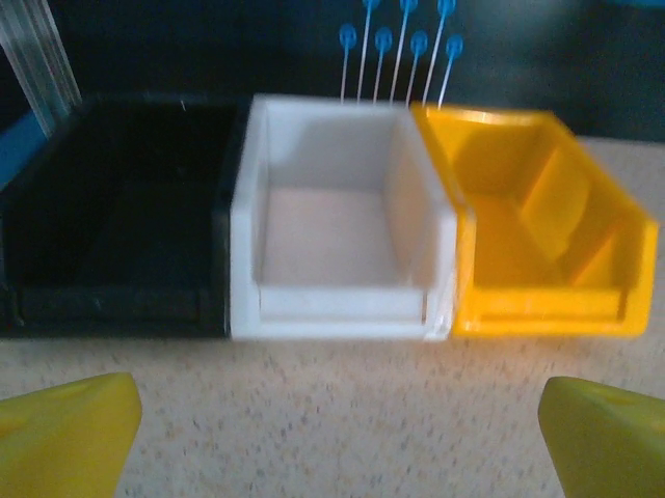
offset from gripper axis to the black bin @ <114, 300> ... left 117 mm, down 46 mm
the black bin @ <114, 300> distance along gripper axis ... 105 mm
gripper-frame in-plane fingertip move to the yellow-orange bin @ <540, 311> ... right 116 mm, down 65 mm
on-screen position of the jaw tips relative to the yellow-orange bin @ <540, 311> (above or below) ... below
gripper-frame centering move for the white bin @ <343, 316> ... right 3 mm, down 60 mm
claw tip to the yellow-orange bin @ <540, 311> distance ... 182 mm
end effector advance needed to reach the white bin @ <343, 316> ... 111 mm
